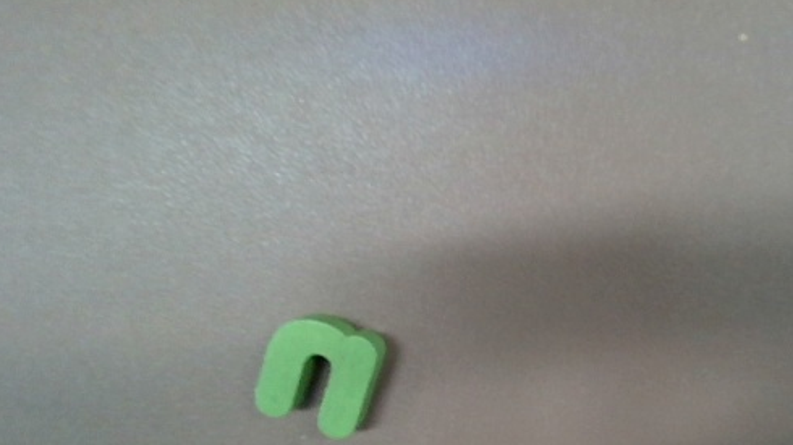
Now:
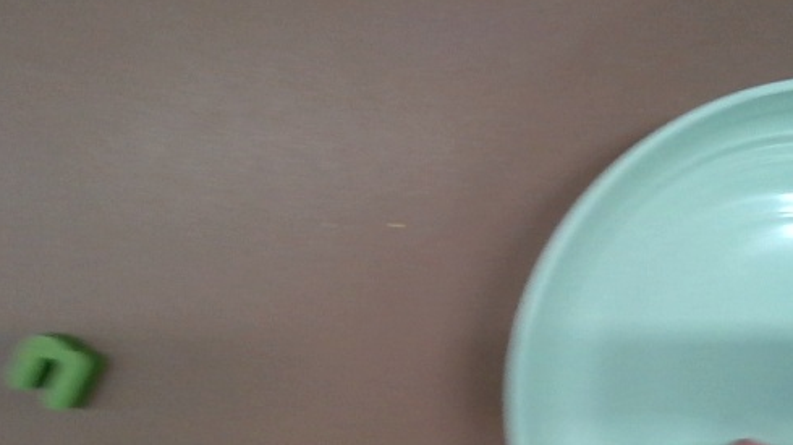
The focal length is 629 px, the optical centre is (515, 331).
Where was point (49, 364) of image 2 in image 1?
[316, 367]
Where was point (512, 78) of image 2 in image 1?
out of view
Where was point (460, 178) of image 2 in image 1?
out of view
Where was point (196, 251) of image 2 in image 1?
[521, 133]
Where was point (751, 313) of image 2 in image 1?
out of view
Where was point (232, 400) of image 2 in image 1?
[611, 370]
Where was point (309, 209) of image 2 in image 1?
[707, 20]
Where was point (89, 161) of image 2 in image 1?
[318, 15]
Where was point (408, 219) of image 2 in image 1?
out of view
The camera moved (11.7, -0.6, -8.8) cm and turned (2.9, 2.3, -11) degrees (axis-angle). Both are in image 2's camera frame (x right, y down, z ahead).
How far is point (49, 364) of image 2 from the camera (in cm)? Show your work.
In image 1: (316, 367)
Lens distortion: small
Without the rotation = (316, 367) rotated by (-2.9, -2.3, 11) degrees = (281, 358)
Disparity in x = 281 - 49 = 232 px
Pixels from centre = 281 - 515 = -234 px
Depth = (focal length * move right - pixels from centre * move ahead) / disparity = (629 * 11.7 - (-234) * (-8.8)) / 232 = (7359.3 - 2059.2) / 232 = 5300.1 / 232 = 22.8 cm
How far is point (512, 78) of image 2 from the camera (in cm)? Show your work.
In image 1: out of view, so can't triangulate
Depth by eye: about 21.3 cm
